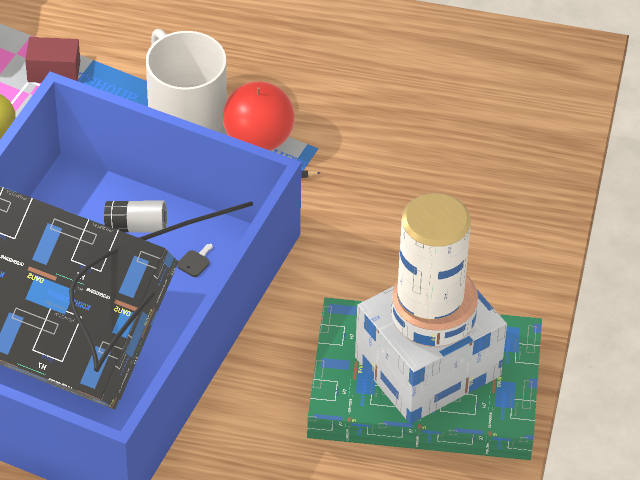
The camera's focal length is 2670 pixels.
Prompt: Distance of the box at pixel (x=423, y=366) from the lens in metres? Reply in plain English.
Response: It's 2.63 metres away.

Prompt: How far into the scene is the key at pixel (x=195, y=261), counting from the camera in metres? Reply in plain English.
Response: The depth is 2.86 metres.

Prompt: From the camera, how far is the block at pixel (x=52, y=58) in metres? Reply in plain English.
Response: 3.00 metres, roughly.

Prompt: What is the distance between the key at pixel (x=195, y=261) and the block at pixel (x=52, y=58), measured point to point in metres? Reply in plain English.
Response: Around 0.32 metres.

Prompt: Could you estimate how far the point at (x=383, y=435) is from the camera in metres? Reply in plain English.
Response: The camera is 2.70 metres from the point at (x=383, y=435).

Prompt: What's the distance to the point at (x=621, y=308) from the camera position in metres? Reply in plain English.
Response: Estimated at 3.66 metres.

Prompt: Give the depth of the point at (x=3, y=436) relative to the camera. Give it in metres. Reply in plain English.
Response: About 2.66 metres.

